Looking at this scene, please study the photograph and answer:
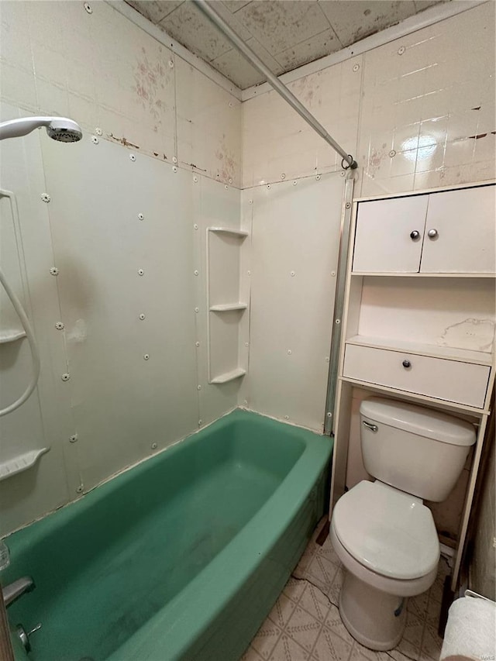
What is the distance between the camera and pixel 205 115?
1.50 meters

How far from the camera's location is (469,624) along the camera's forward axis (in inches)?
26.9

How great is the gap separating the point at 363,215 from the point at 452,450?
107 centimetres

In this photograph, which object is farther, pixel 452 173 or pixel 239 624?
pixel 452 173

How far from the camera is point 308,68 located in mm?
1468

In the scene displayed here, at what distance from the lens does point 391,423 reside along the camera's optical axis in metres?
1.32

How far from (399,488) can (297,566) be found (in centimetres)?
63

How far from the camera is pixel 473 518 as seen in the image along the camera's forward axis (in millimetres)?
1352

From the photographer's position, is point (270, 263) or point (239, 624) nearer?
point (239, 624)

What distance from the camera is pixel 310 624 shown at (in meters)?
1.18

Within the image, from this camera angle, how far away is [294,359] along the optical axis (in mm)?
1761

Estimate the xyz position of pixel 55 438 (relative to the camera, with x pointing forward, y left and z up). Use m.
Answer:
(1.12, 0.75, -0.43)

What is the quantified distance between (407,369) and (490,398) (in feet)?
0.97

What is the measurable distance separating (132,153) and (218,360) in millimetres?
1174

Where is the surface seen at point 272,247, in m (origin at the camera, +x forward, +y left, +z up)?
(1.73, -0.15, 0.50)

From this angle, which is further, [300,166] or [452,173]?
[300,166]

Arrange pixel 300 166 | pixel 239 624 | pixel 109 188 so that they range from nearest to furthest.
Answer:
pixel 239 624 → pixel 109 188 → pixel 300 166

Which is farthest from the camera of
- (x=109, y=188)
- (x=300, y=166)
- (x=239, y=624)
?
(x=300, y=166)

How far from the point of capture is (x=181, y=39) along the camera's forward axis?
130cm

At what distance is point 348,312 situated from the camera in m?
1.37

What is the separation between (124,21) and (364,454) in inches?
84.8

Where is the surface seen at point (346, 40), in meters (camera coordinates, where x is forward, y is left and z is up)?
(1.33, -0.46, 1.35)

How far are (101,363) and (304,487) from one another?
3.49ft
